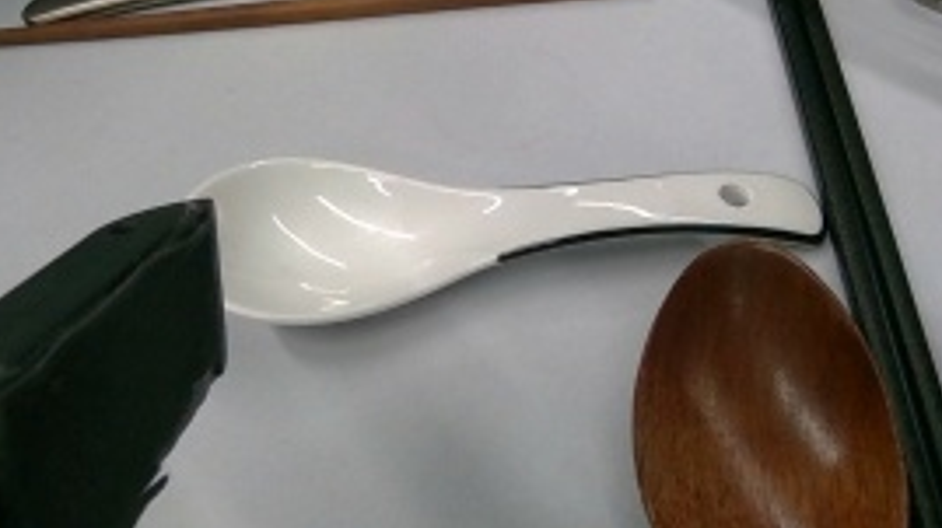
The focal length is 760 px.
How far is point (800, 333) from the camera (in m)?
0.132
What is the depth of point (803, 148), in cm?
17.5
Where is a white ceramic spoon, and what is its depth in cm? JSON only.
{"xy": [344, 239], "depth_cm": 16.0}
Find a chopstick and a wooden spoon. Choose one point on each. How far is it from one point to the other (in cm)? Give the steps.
Chopstick: pixel (933, 470), depth: about 12.4 cm
Wooden spoon: pixel (761, 424), depth: about 12.7 cm
Offset across the image: about 2.8 cm
Depth offset = 12.7 - 12.4 = 0.3 cm
Straight-line distance = sqrt(offset across the image^2 + depth offset^2) = sqrt(2.8^2 + 0.3^2) = 2.8 cm
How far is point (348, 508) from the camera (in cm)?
13.5
